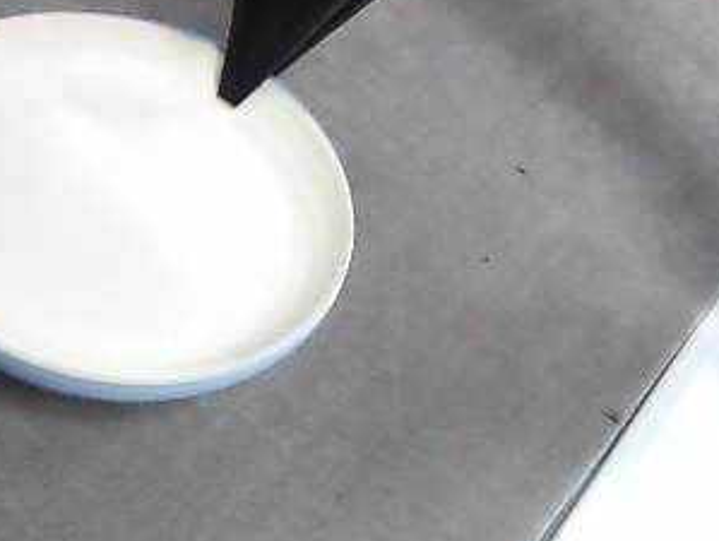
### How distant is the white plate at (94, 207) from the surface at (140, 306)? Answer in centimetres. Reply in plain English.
That's roughly 5.8 cm.

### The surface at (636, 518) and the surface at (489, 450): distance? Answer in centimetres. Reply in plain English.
7.5 cm or so.

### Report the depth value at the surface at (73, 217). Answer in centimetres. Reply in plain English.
That's 51.6 cm.

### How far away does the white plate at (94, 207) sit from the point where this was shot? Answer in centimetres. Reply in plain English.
I'd say 52.2 cm.

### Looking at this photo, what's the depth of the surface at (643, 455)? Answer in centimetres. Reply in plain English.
It's 53.4 cm away.

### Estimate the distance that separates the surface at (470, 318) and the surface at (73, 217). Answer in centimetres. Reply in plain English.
Estimated: 20.3 cm.

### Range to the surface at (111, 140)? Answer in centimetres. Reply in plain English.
Its depth is about 54.4 cm.

